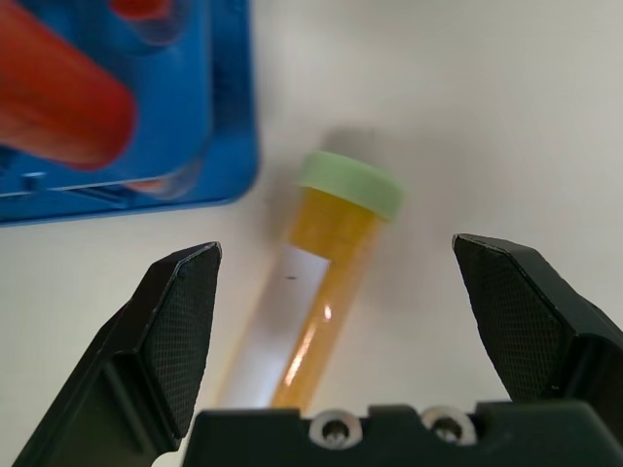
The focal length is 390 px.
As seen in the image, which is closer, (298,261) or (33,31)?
(33,31)

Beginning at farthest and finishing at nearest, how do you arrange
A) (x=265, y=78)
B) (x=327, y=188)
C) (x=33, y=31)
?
1. (x=265, y=78)
2. (x=327, y=188)
3. (x=33, y=31)

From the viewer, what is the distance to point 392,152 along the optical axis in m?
0.135

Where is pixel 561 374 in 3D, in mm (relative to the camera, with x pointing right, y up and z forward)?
(43, -24, 65)

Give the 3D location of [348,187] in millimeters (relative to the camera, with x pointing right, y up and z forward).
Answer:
(13, 13, 115)

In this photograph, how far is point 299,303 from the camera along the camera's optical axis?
123mm

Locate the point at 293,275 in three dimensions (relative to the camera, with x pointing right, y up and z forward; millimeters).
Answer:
(-4, -14, 125)

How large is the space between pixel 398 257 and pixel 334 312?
0.091ft

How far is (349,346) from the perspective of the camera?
126 millimetres

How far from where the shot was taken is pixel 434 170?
131 mm

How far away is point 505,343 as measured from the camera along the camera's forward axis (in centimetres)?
7.9

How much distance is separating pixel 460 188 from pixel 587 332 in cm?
7.4

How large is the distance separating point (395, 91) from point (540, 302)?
0.094 metres

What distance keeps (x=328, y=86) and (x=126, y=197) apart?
0.087 metres

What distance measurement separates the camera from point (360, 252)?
0.409 ft

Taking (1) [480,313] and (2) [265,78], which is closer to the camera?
(1) [480,313]

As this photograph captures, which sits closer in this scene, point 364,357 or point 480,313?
point 480,313

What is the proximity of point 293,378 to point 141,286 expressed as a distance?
0.216 ft

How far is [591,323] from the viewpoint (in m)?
0.063

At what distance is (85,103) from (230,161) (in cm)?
5.8

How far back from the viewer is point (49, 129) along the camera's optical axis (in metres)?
0.089

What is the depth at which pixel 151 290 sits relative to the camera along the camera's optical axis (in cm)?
7.3

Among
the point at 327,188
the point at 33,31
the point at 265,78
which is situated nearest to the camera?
the point at 33,31
